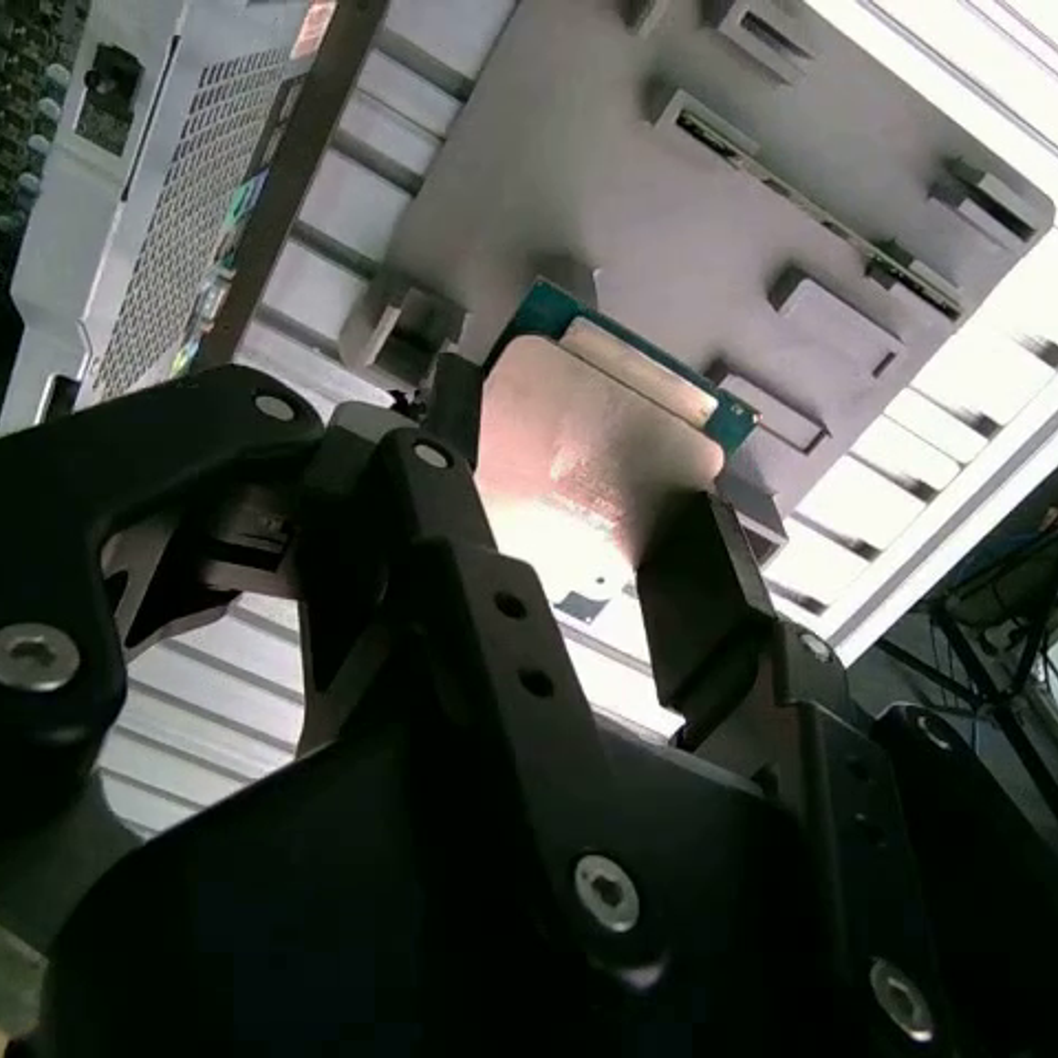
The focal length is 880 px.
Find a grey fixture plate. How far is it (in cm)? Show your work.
Position in the image: (556, 166)
Edges: (487, 64), (900, 389)
Span in pixels = √((900 - 487)² + (389 - 64)²) = 526 px
Physical span ≈ 21.5 cm
Distance = focal length × physical span / span in pixels = 880 × 21.5 / 526 = 36.0 cm
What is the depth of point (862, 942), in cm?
6.9
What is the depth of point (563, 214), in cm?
34.3
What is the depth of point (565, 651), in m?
0.08
